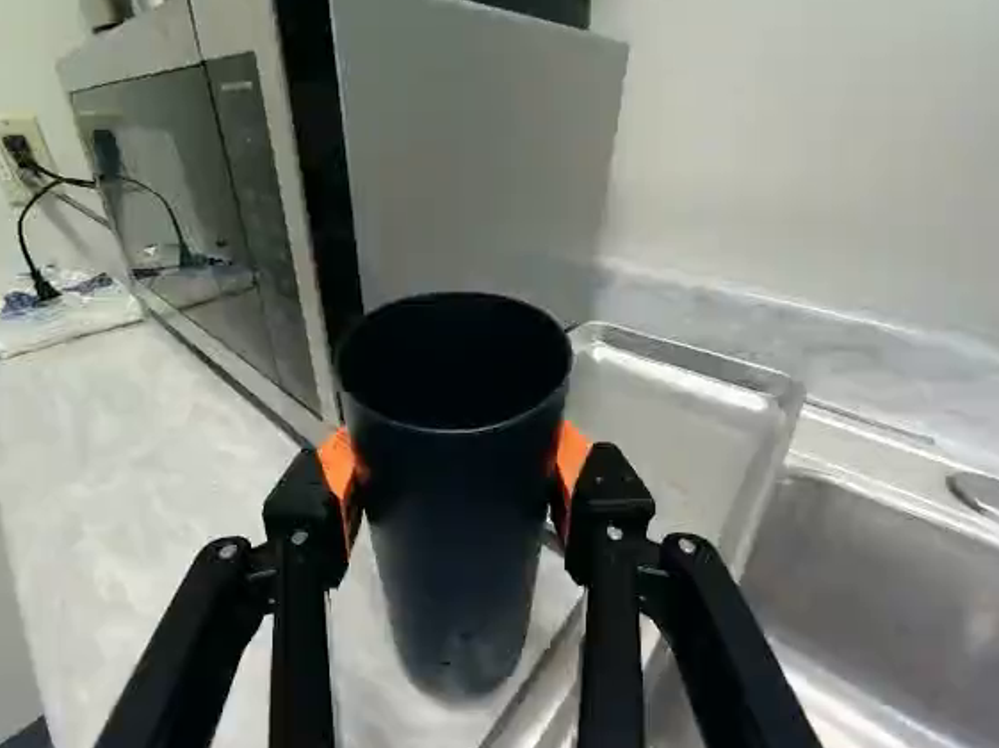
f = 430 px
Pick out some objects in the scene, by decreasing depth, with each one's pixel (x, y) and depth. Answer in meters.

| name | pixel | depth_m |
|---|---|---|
| black power plug | [16, 146] | 0.576 |
| metal tray | [709, 435] | 0.403 |

